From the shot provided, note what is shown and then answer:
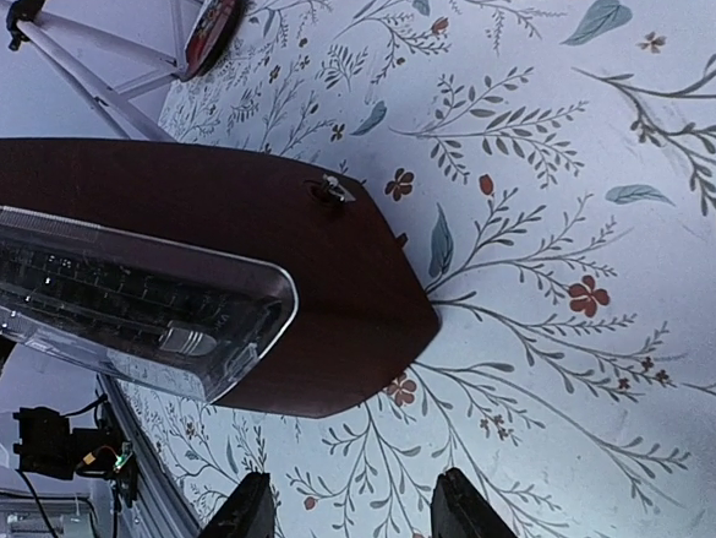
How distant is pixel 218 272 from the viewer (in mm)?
120

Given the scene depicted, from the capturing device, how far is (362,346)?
0.153 metres

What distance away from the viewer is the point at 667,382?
0.333ft

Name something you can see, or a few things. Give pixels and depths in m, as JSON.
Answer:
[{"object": "metronome", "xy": [260, 266], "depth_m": 0.128}]

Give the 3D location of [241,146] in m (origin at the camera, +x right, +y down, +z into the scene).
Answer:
(-0.099, -0.105, 0.337)

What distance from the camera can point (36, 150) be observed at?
106 millimetres

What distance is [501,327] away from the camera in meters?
0.149

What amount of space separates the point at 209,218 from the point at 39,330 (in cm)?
7.1

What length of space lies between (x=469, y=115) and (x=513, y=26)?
0.167 ft

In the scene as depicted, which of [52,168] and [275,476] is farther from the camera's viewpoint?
[275,476]

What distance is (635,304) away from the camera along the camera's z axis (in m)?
0.114

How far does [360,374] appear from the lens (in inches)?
6.58

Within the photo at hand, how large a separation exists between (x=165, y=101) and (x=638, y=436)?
2.387 feet

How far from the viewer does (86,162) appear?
0.376 ft

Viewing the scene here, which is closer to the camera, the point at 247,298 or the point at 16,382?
the point at 247,298

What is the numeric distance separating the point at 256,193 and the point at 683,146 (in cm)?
15.5

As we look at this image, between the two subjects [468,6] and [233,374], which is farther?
[468,6]

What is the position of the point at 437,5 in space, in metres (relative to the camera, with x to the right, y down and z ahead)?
(0.046, -0.148, 0.201)
